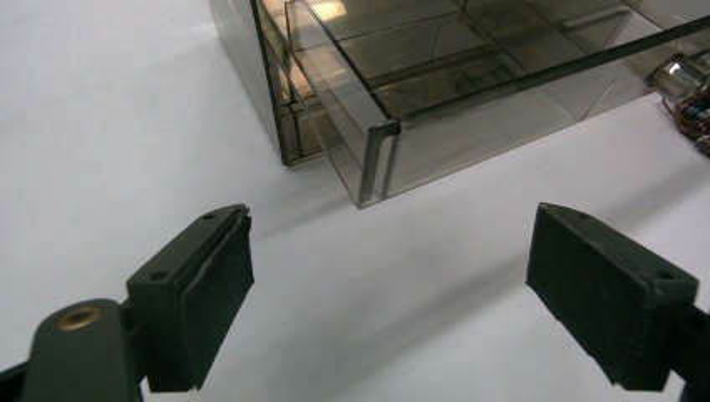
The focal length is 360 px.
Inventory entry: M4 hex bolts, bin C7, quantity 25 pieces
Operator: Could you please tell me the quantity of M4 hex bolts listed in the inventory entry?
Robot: The entry lists 25 pieces.
Operator: How far does the drawer at 469,108 sit from the spot at 111,76? Tell me briefly.
Robot: About 23.1 centimetres, straight-line.
Operator: From where this photo was taken, how far away is the drawer at 469,108? Answer in a sentence.
Robot: That's 7.6 centimetres.
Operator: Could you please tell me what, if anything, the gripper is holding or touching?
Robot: The gripper isn't holding anything, and there is nothing between its jaws.
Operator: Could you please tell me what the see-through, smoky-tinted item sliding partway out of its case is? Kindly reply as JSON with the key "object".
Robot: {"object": "drawer"}
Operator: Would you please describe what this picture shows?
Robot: A gripper's two open dark jaws are in front of a smoky transparent drawer pulled partway out of its case on a white surface, with part of a metallic item with wires at the right edge.
